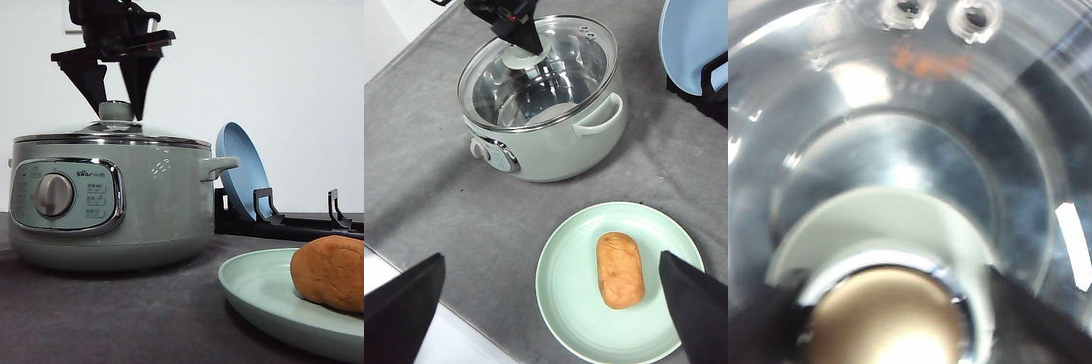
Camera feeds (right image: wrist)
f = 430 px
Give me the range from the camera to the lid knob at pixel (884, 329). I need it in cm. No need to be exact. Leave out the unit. 10
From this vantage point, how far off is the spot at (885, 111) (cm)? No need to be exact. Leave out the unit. 25
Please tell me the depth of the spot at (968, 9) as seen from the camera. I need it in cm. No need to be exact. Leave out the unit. 16
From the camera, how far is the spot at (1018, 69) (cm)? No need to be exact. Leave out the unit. 19
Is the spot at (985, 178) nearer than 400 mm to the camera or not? yes
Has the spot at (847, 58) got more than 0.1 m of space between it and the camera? yes
